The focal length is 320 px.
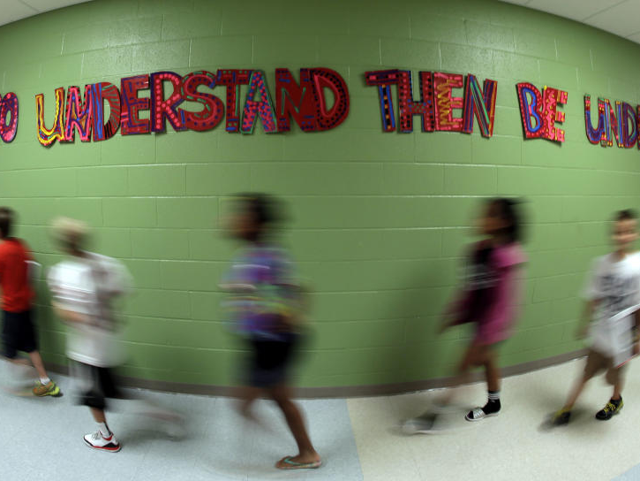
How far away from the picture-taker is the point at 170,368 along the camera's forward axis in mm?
2315

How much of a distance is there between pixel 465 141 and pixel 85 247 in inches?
98.4

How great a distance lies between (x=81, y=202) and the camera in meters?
2.40

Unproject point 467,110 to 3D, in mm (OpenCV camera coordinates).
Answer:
(1036, -916, 2251)

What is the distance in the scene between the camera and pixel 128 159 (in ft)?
7.46

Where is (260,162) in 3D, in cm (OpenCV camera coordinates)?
(-40, -52, 214)

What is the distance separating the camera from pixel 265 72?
2.12 metres

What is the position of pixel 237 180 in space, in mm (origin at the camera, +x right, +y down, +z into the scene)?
(-553, -401, 2156)

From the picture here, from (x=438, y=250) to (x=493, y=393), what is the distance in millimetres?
957

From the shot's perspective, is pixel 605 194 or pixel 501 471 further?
pixel 605 194

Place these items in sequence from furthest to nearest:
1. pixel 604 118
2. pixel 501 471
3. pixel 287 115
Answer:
pixel 604 118 → pixel 287 115 → pixel 501 471

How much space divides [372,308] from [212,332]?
3.75ft

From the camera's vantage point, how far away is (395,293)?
7.38 ft

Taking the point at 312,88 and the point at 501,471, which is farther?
the point at 312,88

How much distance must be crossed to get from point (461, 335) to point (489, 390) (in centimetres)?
44

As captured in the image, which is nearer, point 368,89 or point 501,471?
point 501,471

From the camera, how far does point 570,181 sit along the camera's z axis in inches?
103

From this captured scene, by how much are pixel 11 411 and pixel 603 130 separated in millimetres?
4964

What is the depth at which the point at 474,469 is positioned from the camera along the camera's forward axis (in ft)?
5.44

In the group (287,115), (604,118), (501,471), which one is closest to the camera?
(501,471)

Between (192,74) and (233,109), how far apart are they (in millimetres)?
373

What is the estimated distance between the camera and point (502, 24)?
2.39 m

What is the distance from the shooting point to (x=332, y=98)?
6.96 ft
